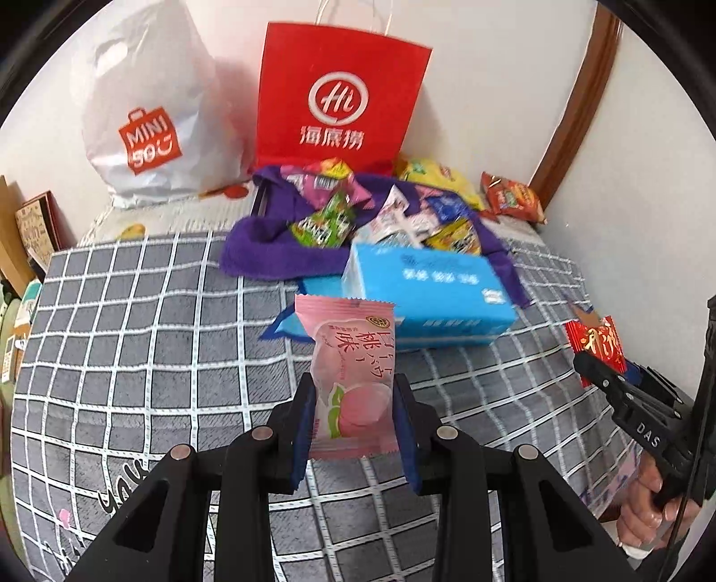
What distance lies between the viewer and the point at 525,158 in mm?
518

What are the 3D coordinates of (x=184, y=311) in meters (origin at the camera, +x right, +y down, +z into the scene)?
(-0.157, 0.001, 0.223)

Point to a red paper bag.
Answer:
[336, 103]

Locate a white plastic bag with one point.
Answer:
[142,126]

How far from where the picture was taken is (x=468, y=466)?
0.06 m

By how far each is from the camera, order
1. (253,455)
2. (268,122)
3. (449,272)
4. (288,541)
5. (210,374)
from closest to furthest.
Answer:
(253,455)
(288,541)
(210,374)
(449,272)
(268,122)

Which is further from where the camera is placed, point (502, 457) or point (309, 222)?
point (309, 222)

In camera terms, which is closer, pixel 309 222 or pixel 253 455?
pixel 253 455

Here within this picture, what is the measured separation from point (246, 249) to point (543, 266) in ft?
1.59

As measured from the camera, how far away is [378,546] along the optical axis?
5.54 inches

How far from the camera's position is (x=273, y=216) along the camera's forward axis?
1.068 feet

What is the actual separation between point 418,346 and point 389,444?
0.15 meters

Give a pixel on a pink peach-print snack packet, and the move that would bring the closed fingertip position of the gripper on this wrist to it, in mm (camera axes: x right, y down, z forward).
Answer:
[350,371], offset (0, -12, -30)

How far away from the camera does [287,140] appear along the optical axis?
0.34 meters

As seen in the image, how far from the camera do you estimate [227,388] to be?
0.633 ft

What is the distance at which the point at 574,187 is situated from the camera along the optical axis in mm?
476

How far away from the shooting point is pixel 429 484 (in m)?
0.06

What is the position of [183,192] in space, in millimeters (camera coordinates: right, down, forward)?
(-258, -181, 335)

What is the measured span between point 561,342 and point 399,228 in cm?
27.4

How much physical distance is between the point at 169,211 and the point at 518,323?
0.50 meters
